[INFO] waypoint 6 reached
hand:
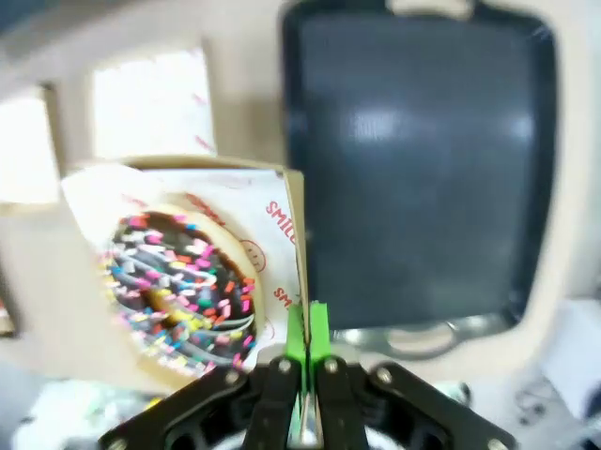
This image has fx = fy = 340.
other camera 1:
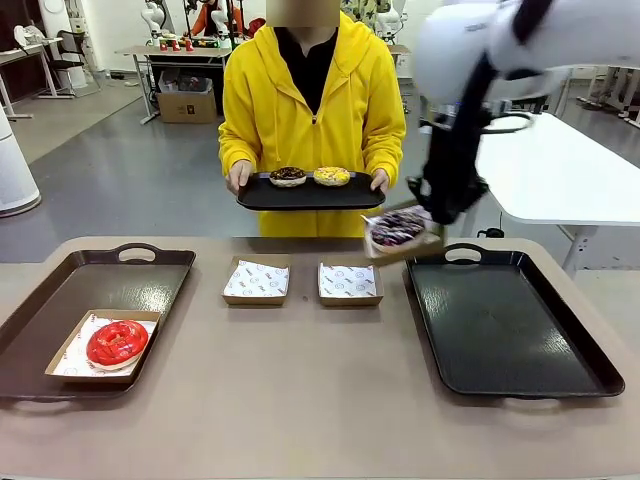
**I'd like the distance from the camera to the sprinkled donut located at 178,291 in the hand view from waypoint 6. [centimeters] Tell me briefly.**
15.3 centimeters from the camera.

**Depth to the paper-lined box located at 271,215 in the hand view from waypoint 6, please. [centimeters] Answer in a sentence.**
I'd estimate 13.4 centimeters.

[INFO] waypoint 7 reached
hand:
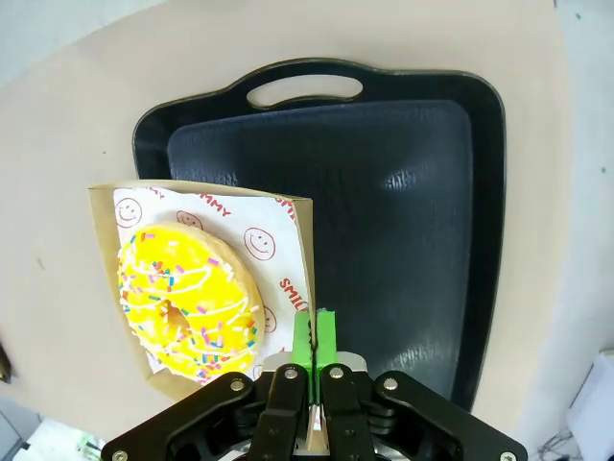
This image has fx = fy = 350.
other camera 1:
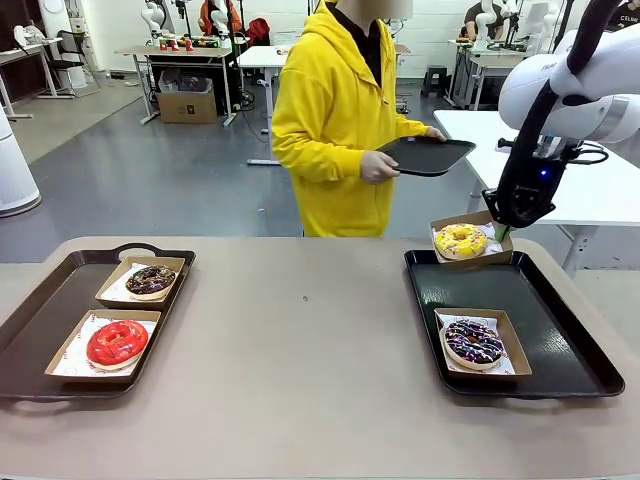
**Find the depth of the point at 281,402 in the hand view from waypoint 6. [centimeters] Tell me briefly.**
Somewhere near 8.3 centimeters.

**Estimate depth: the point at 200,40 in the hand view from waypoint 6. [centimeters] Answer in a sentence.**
The camera is 28.1 centimeters from the point at 200,40 in the hand view from waypoint 6.

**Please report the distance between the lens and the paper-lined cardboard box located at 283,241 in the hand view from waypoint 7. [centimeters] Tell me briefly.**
14.0 centimeters.

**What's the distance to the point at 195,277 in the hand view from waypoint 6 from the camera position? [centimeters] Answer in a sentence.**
The depth is 14.8 centimeters.

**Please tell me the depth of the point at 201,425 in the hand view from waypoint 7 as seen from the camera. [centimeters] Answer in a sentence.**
I'd say 8.1 centimeters.

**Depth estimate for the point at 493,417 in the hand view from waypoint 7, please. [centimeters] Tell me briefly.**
Maybe 33.5 centimeters.

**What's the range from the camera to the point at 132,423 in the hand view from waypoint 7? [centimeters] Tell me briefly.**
Close to 43.6 centimeters.

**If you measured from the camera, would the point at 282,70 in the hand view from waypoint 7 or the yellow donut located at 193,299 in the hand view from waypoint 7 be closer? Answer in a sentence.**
The yellow donut located at 193,299 in the hand view from waypoint 7 is closer.

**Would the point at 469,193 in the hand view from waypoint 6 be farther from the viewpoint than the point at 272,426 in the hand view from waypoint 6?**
yes

